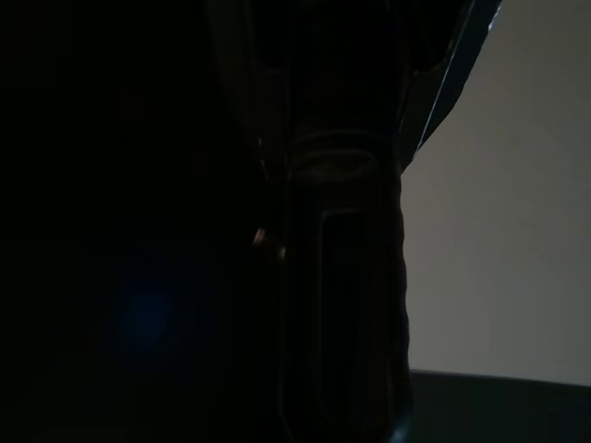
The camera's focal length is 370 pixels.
[INFO] the point at (260, 114) camera distance: 70 mm.
[INFO] est. distance the point at (259, 69) to the point at (456, 69): 36 mm.
[INFO] the point at (416, 113) distance from viewpoint: 69 mm.
[INFO] the point at (308, 130) camera distance: 66 mm.
[INFO] viewer distance to the point at (429, 109): 70 mm.
